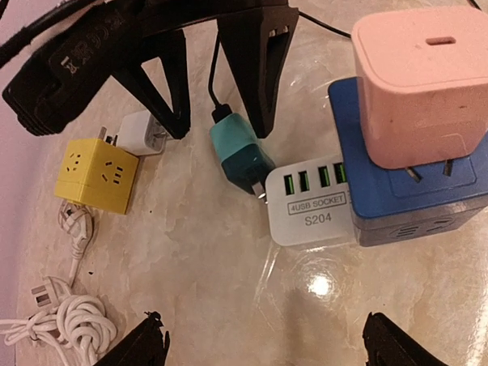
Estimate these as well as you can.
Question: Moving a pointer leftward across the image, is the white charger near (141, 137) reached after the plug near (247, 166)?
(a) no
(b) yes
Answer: b

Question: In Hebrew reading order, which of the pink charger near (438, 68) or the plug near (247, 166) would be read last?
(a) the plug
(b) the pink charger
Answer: a

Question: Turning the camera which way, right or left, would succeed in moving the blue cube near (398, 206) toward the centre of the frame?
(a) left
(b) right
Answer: b

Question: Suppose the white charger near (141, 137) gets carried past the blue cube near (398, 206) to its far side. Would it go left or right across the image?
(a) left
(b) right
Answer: b

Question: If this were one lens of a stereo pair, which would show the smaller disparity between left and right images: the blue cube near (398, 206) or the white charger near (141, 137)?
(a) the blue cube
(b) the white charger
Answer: b

